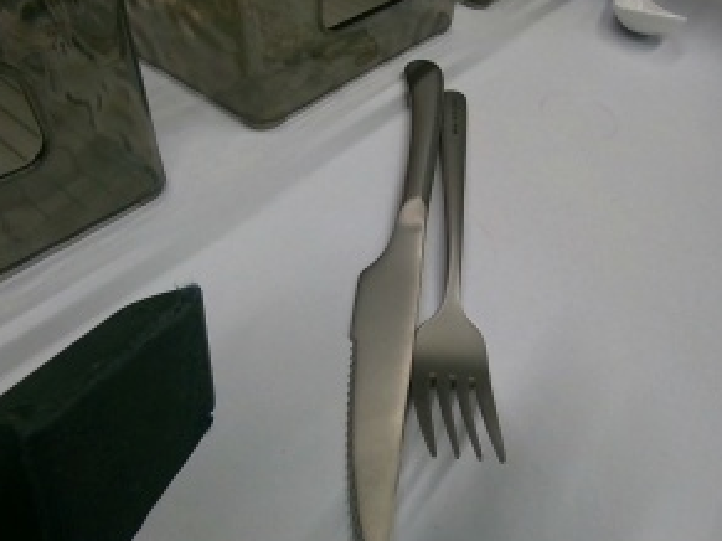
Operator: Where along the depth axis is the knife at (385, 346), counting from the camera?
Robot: 166 mm
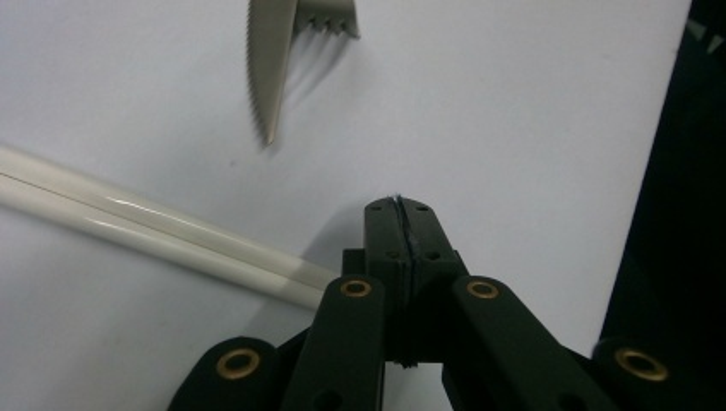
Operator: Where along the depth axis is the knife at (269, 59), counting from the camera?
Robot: 131 mm
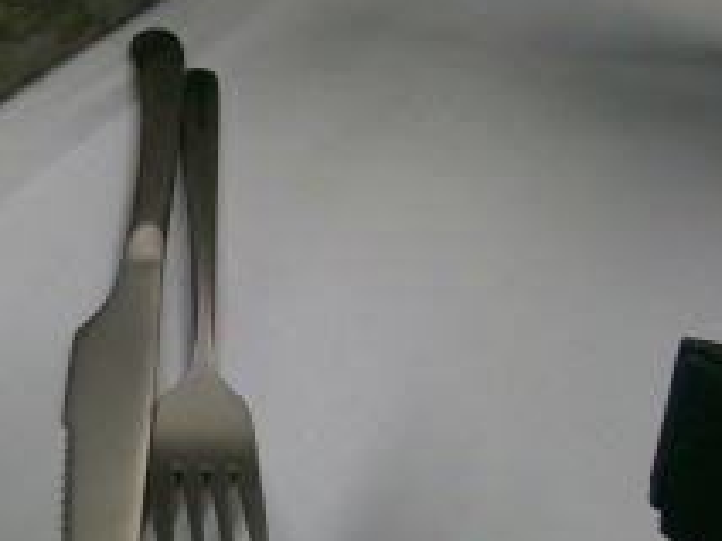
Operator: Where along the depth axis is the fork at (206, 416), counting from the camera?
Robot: 165 mm
